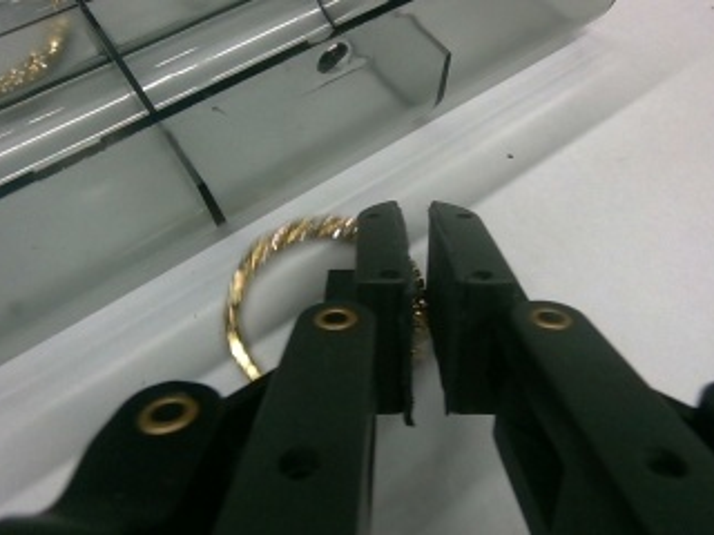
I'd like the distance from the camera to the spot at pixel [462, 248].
8.1 cm
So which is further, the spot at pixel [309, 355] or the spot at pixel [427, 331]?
the spot at pixel [427, 331]
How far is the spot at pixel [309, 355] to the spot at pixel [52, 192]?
4.6 cm
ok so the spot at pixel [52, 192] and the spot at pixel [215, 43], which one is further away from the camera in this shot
the spot at pixel [215, 43]
